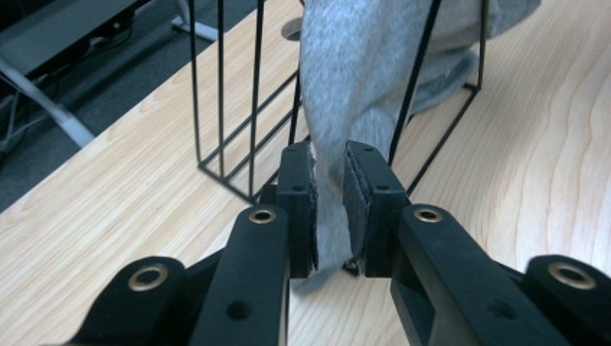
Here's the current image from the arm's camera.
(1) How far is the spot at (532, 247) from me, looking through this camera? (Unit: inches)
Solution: 7.6 in
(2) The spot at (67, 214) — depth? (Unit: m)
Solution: 0.266 m
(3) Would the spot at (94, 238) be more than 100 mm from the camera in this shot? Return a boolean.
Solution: True
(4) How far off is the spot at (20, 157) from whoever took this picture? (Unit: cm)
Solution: 129.9 cm
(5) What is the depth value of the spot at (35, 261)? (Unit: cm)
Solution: 24.3 cm
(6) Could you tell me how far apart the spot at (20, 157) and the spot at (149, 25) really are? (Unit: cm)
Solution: 94.1 cm
